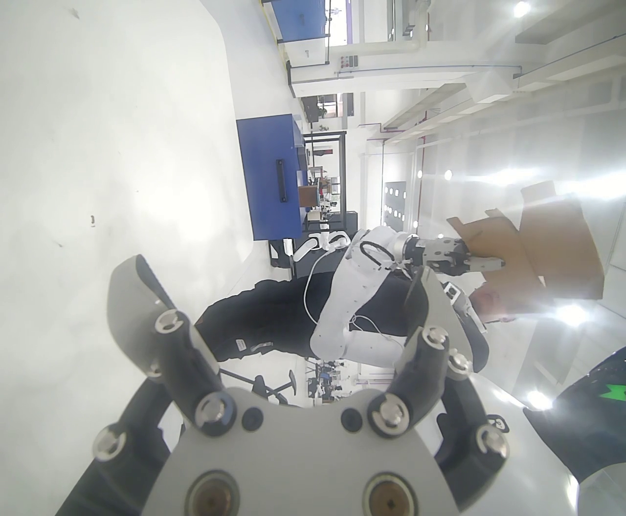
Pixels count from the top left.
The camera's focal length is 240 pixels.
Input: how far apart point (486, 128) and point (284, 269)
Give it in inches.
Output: I get 217.8 in.
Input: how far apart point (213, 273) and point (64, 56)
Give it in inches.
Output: I get 14.6 in.
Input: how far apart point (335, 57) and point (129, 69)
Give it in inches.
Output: I get 268.4 in.
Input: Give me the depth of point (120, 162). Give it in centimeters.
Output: 26.4 cm.
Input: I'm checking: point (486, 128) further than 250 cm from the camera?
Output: yes
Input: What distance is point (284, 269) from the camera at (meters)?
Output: Estimated at 4.527 m.
